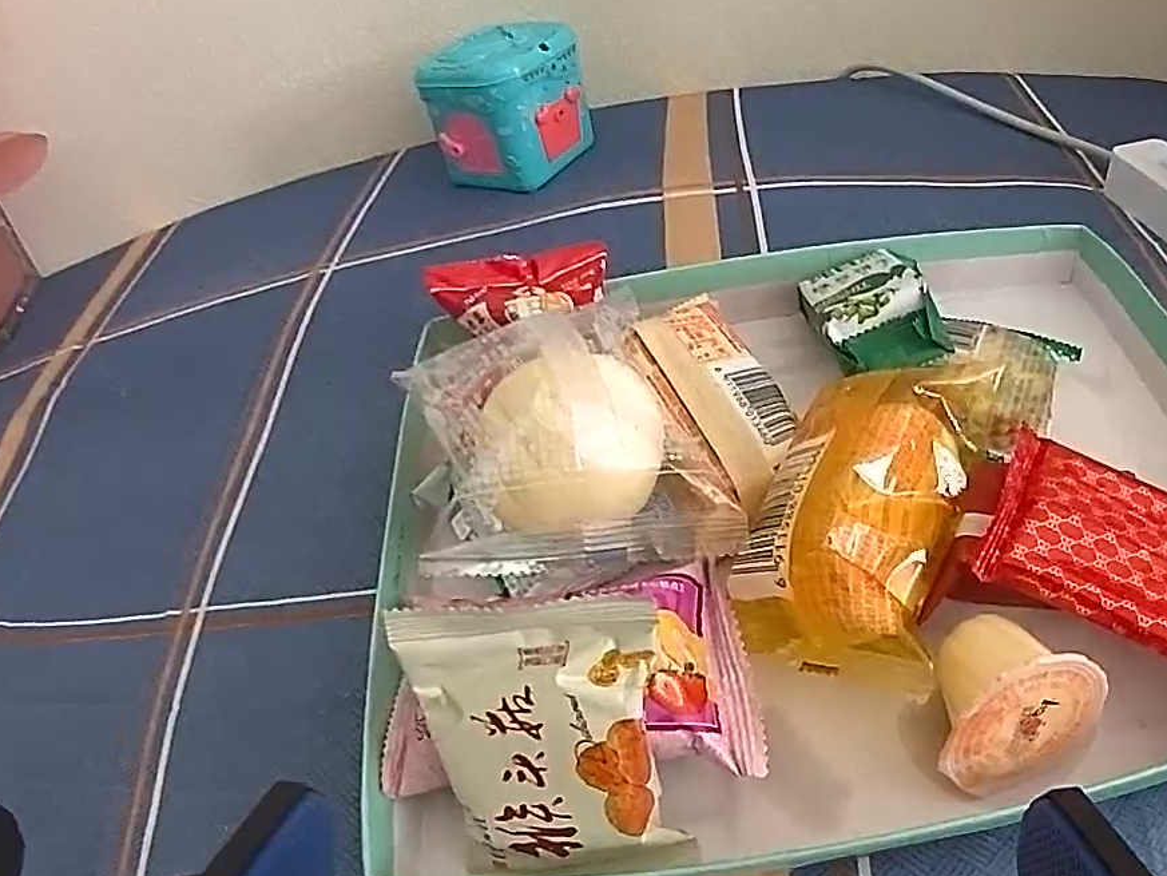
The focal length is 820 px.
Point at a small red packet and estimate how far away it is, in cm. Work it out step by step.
Pixel: (523, 284)
Edges: (437, 302), (606, 275)
Span in pixels = √((606 − 437)² + (302 − 275)²) = 171 px
Real span ≈ 6.6 cm
Distance = focal length × real span ÷ span in pixels = 820 × 6.6 ÷ 171 = 31.6 cm
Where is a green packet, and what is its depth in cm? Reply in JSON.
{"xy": [864, 297], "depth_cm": 27.1}
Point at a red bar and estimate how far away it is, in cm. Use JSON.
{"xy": [1164, 578], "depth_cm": 19.7}
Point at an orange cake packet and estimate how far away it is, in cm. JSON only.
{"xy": [877, 498], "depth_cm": 21.0}
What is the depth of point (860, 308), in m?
0.27
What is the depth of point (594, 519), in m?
0.22
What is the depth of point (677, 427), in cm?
25.2
